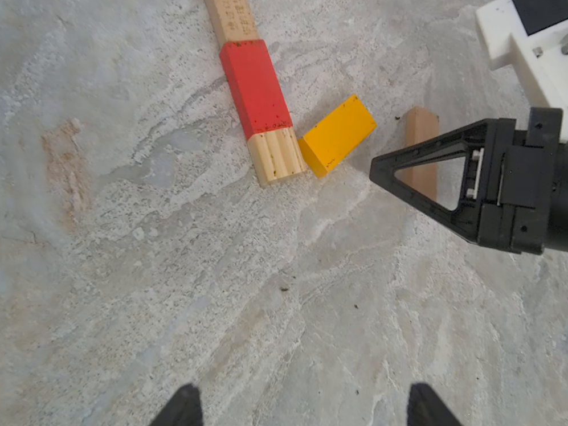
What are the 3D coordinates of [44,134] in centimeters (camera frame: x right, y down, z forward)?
(-12.5, -4.0, 20.7)

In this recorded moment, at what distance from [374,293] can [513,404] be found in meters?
0.149

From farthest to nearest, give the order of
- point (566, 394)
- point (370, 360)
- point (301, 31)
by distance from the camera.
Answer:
point (566, 394), point (301, 31), point (370, 360)

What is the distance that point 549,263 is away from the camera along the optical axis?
1.153 ft

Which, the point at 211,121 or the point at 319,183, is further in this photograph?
the point at 319,183

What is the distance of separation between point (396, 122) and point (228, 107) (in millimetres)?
142

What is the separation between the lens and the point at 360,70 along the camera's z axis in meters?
0.303

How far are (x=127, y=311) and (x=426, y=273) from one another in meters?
0.207

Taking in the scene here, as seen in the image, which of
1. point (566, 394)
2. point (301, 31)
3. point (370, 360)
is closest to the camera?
point (370, 360)

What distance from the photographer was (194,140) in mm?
238

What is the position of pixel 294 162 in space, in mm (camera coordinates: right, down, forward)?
(7, -31, 245)

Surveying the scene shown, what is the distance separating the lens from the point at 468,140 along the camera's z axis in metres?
0.214

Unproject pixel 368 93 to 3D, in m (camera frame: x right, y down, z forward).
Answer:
(0.070, -0.092, 0.302)

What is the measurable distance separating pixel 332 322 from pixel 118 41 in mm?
210

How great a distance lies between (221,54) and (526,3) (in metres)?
0.186

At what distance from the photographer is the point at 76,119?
0.214 m

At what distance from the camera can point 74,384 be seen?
0.636ft

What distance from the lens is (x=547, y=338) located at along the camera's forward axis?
1.084ft

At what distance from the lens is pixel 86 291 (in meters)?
0.202

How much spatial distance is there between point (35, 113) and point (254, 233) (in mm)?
133

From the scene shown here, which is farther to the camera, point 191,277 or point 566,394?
point 566,394

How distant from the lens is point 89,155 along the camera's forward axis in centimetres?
21.3
